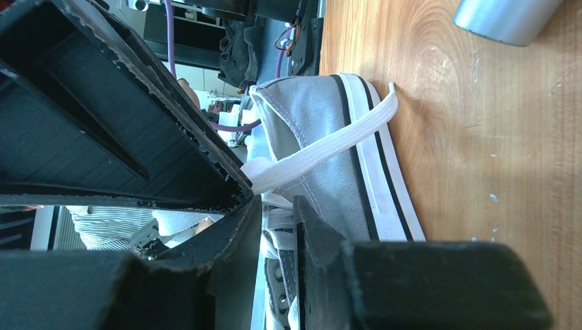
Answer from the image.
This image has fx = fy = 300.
* **the silver cylinder at (506, 20) forward offset from the fingertips along the approach axis:** 0.5cm.
* **L/R offset from the jaws to the silver cylinder at (506, 20):** 7.0cm to the right.
* **L/R of the shoe at (326, 142) w.r.t. gripper:** Right.
* **the shoe at (326, 142) camera depth:** 13.4cm.
